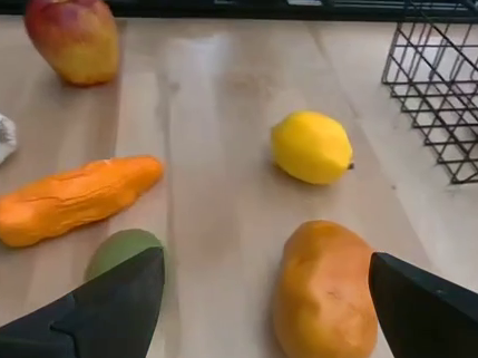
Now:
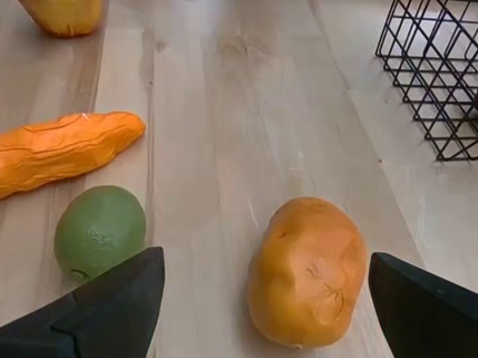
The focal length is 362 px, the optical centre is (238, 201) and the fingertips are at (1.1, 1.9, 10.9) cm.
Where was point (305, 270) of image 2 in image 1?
[328, 294]
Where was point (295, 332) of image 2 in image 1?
[325, 356]
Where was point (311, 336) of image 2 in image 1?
[343, 357]
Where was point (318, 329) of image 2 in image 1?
[348, 350]
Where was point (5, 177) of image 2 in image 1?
[35, 225]
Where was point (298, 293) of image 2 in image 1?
[324, 317]
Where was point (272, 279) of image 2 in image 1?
[298, 306]
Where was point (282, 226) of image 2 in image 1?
[298, 253]
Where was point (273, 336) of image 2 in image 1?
out of view
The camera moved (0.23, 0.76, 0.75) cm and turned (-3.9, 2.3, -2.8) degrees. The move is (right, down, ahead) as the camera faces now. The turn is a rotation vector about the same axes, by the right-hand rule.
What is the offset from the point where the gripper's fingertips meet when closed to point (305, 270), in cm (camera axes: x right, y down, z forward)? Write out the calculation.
In image 1: (328, 294)
Lens distortion: small
With the camera's turn undone = (328, 294) rotated by (3.9, -2.3, 2.8) degrees = (308, 271)
Shift in x = 308 - 305 = 3 px, too small to triangulate
Depth ≈ 18.0 cm
Right of the camera = (x - centre x) × depth / focal length = (305 - 238) × 18.0 / 362 = 3.3 cm
Down from the camera = (y - centre y) × depth / focal length = (270 - 201) × 18.0 / 362 = 3.4 cm
From the fingertips = (right, down, depth) - fingertips = (3.3, 3.4, 18.0) - (1.1, 1.9, 10.9) = (2.2, 1.5, 7.1) cm
Between the fingers? no
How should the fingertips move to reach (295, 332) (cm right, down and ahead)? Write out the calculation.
In image 1: (325, 356)
Lens distortion: small
With the camera's turn undone = (325, 356) rotated by (3.9, -2.3, 2.8) degrees = (301, 330)
Shift in x = 301 - 295 = 6 px, too small to triangulate
Depth ≈ 17.8 cm
Right of the camera = (x - centre x) × depth / focal length = (295 - 238) × 17.8 / 362 = 2.8 cm
Down from the camera = (y - centre y) × depth / focal length = (332 - 201) × 17.8 / 362 = 6.4 cm
From the fingertips = (right, down, depth) - fingertips = (2.8, 6.4, 17.8) - (1.1, 1.9, 10.9) = (1.7, 4.5, 6.9) cm
Between the fingers? no
